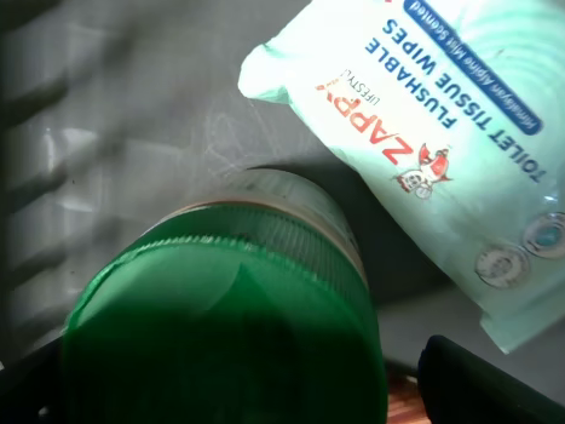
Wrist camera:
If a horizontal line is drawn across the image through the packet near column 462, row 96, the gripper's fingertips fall below it.
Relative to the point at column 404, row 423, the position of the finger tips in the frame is higher.
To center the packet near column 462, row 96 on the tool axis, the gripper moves 6 centimeters right and 5 centimeters up.
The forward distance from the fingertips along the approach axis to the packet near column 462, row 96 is 4 centimeters.
